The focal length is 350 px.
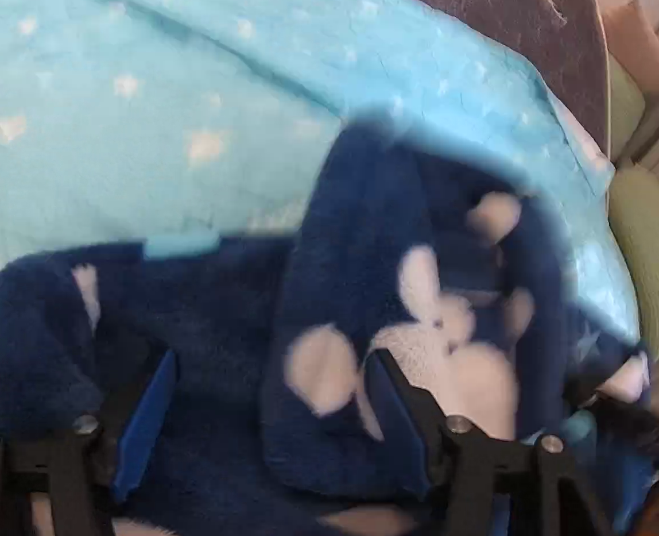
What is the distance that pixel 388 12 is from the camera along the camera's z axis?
1.265 ft

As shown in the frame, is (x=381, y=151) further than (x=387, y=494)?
Yes

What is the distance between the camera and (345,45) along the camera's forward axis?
35.6 cm

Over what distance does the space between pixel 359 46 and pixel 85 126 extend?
31.4 centimetres

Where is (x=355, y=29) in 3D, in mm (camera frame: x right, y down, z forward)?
(44, -289, 362)

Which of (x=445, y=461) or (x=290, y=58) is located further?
(x=290, y=58)

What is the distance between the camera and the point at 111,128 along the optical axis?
0.212 metres

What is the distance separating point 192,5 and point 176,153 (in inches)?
8.44

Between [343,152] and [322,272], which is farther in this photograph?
[343,152]

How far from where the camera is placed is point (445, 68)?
420 mm

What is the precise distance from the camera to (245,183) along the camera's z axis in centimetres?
24.5

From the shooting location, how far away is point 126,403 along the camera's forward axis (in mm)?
70

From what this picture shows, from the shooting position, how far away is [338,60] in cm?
35.1

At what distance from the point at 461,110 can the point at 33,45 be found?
531 mm

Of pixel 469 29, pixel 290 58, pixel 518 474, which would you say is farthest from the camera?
pixel 469 29

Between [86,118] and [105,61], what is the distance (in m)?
0.086

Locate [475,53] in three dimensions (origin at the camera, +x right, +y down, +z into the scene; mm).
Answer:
(250, -337, 459)

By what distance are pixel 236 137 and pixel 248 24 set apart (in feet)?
0.573

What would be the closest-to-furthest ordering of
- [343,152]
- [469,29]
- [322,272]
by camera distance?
[322,272], [343,152], [469,29]

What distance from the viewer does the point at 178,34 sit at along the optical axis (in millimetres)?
286

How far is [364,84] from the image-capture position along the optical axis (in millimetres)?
363

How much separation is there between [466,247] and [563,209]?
1.460 ft

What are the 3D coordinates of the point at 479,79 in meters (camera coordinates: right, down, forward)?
(0.242, -0.282, 0.454)
